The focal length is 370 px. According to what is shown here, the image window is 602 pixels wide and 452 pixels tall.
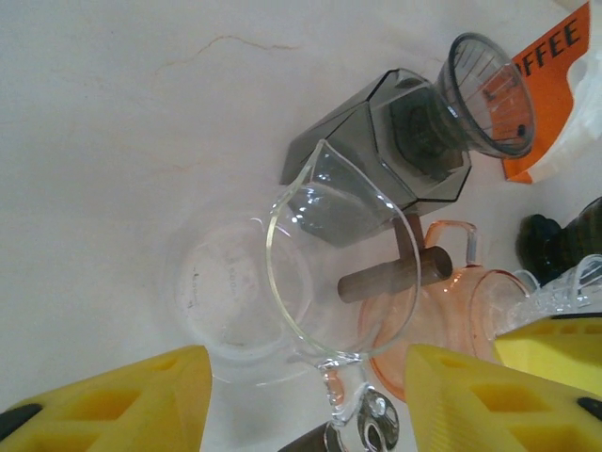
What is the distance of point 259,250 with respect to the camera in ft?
0.813

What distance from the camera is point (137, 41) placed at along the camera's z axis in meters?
0.239

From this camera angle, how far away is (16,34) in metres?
0.205

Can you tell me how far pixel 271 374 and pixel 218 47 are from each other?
0.758 feet

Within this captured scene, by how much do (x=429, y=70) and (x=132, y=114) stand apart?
12.33 inches

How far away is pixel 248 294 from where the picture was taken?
9.34 inches

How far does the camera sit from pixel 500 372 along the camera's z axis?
2.88 inches

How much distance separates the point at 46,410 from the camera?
6.2cm

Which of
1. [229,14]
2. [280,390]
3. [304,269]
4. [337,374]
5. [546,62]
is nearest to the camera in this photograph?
[337,374]

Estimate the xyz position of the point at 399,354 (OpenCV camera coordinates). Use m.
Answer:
(0.076, 0.099, 0.285)

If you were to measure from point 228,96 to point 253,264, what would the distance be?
0.121 metres

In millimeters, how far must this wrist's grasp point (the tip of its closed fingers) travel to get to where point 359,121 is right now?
143

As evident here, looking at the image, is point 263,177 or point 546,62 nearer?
point 263,177

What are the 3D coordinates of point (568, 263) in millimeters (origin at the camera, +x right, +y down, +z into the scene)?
(274, 38, 375)

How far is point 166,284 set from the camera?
21.4 centimetres

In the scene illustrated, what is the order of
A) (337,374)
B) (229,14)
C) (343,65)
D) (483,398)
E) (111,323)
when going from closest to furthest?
(483,398), (337,374), (111,323), (229,14), (343,65)

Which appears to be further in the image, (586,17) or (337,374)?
(586,17)

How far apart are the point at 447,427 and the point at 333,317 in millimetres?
198

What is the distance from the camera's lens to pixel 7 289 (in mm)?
177

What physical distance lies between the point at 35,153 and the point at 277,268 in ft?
0.503

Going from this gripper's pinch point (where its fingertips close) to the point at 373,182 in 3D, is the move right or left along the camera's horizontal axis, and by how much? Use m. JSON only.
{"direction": "right", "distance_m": 0.037}

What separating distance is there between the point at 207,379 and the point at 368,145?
0.140m

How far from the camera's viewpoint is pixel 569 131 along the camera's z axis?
0.366m

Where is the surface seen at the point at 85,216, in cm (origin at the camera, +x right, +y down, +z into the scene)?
(-11.8, -0.5, 20.1)

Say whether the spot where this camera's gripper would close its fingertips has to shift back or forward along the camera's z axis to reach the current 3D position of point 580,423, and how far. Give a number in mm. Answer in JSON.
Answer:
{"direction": "back", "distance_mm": 37}

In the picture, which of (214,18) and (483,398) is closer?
(483,398)

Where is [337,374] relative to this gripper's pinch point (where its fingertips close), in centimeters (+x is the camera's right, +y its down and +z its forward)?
(1.3, 2.4, 5.3)
